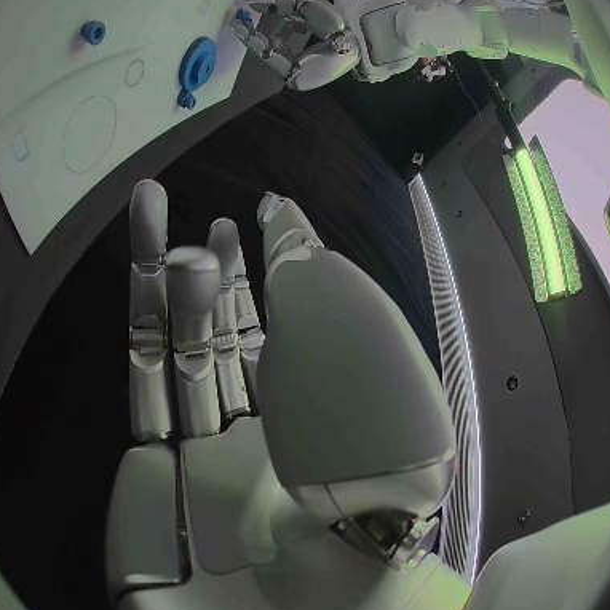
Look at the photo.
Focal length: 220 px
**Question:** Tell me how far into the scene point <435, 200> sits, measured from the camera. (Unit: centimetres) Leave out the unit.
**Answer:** 239.1

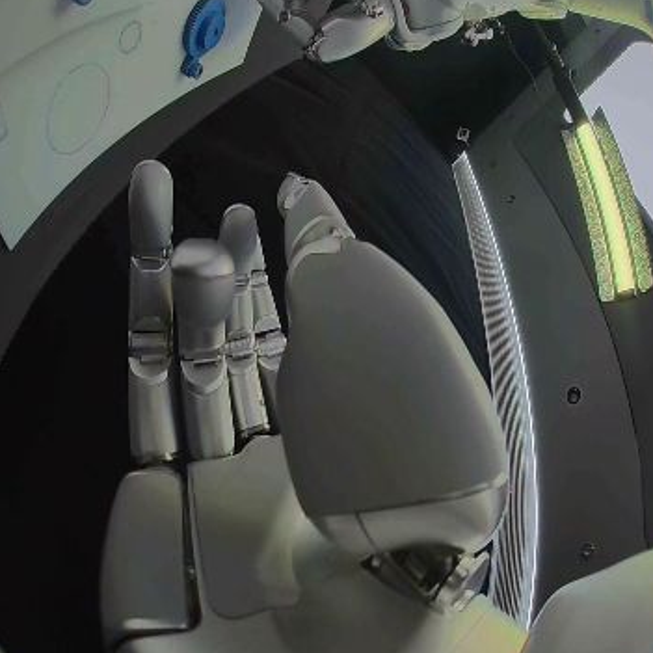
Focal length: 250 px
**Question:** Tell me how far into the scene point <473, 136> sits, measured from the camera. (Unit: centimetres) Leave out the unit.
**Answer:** 256.7

